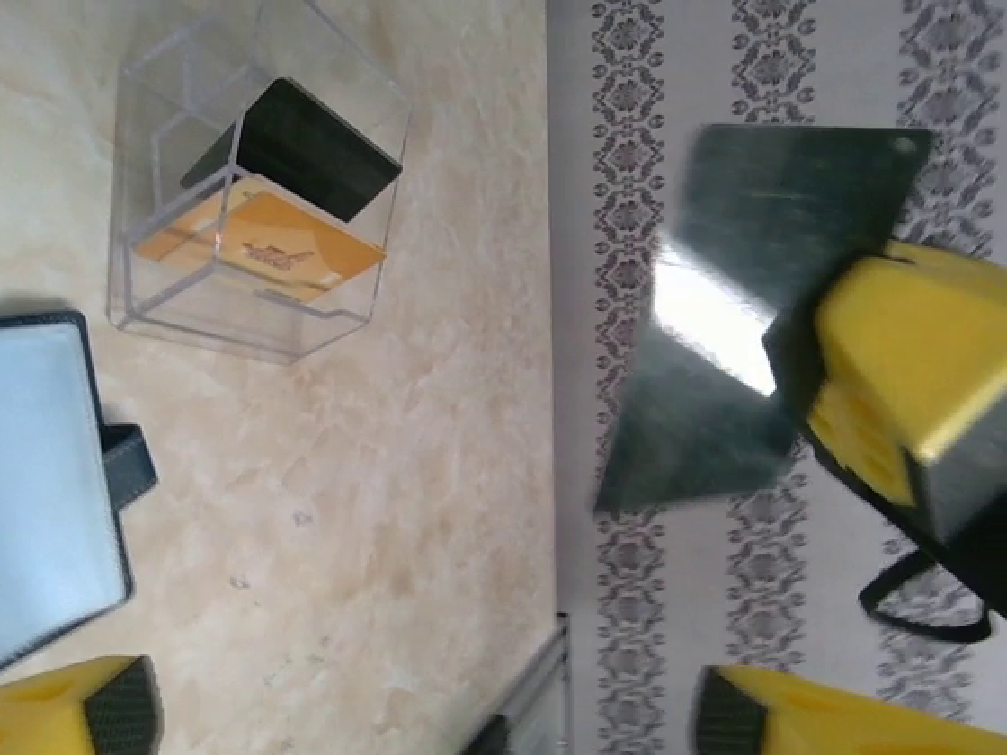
**Question:** Please tell me how long the glossy dark grey card at [738, 324] is.
(A) 2.3 cm
(B) 8.4 cm
(C) 5.5 cm
(D) 3.6 cm
**Answer:** B

**Question:** Length of the straight line joining the orange-gold credit card at [261, 241] and the black card at [306, 144]?
(A) 1.1 cm
(B) 4.0 cm
(C) 2.1 cm
**Answer:** B

**Question:** Which one's nearer, the glossy dark grey card at [738, 324] or the black card at [306, 144]?
(A) the glossy dark grey card
(B) the black card
**Answer:** A

